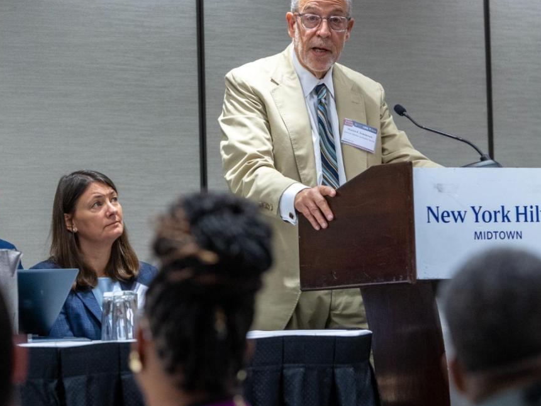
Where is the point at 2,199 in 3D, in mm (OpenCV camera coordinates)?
(-1136, -16, 8727)

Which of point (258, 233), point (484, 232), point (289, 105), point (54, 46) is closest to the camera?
point (258, 233)

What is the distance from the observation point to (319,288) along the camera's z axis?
578cm

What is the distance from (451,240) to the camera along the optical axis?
211 inches

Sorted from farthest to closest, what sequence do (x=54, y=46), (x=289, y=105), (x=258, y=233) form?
(x=54, y=46), (x=289, y=105), (x=258, y=233)

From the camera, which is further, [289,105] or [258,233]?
[289,105]

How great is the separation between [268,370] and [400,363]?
0.83 m

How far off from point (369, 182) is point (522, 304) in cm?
318

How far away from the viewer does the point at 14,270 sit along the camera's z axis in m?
5.26

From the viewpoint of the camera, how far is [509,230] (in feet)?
17.9

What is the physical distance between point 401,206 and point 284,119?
65.5 inches

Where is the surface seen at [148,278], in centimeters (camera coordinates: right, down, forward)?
(-43, 27, 733)

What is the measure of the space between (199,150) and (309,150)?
249 centimetres

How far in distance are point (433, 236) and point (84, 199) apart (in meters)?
2.28

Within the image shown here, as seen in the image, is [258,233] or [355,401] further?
[355,401]

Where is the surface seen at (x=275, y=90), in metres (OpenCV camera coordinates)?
(0.02, -0.38, 6.94)

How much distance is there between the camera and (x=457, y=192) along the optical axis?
539cm

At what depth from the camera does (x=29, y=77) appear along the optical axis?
8.82 metres

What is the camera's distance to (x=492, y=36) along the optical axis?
10028 mm

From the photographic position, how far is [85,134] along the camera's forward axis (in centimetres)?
897

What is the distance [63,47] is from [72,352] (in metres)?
4.10

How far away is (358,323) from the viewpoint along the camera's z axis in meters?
6.74

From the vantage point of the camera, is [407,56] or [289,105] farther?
[407,56]
